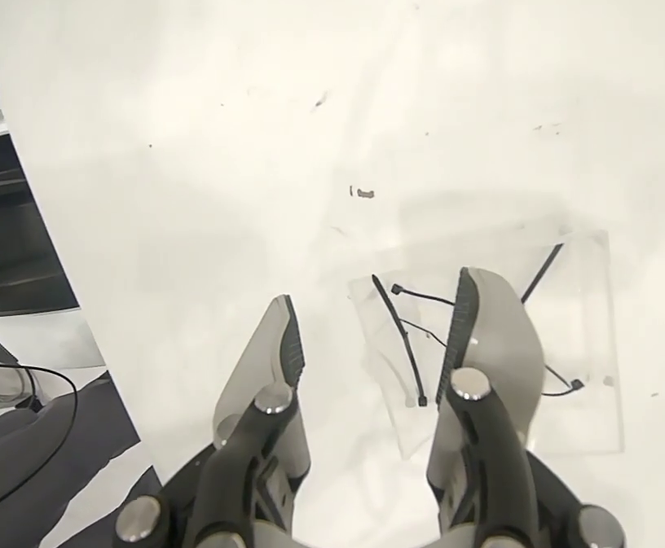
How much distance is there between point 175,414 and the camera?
0.26 meters

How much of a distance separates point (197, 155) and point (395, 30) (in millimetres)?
105

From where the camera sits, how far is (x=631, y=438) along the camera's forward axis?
0.572ft

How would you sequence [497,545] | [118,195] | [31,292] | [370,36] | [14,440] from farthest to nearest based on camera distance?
[31,292] → [14,440] → [118,195] → [370,36] → [497,545]

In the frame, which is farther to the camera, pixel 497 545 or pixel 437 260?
pixel 437 260

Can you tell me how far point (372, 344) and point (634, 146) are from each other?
0.448ft

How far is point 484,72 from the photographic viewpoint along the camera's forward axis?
0.15 metres

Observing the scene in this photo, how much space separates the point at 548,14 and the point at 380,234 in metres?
0.10

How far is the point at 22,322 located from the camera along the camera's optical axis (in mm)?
757

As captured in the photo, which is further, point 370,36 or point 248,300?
point 248,300

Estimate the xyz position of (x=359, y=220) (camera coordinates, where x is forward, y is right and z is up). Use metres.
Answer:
(0.181, 0.013, 0.024)

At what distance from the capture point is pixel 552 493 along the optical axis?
70 mm

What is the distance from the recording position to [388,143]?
168 mm

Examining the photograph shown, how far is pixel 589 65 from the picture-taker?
13.9cm

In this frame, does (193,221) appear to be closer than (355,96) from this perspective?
No

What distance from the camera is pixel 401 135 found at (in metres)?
0.17

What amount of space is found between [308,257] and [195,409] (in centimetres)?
13.7

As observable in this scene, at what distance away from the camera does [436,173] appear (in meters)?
0.17

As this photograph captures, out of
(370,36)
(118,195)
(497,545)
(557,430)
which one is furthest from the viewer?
(118,195)

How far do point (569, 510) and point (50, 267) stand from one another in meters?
0.79

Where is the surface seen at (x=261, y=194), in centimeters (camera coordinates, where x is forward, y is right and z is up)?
(19.1, -3.3, 3.7)

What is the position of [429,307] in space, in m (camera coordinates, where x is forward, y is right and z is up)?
(0.184, 0.046, -0.016)
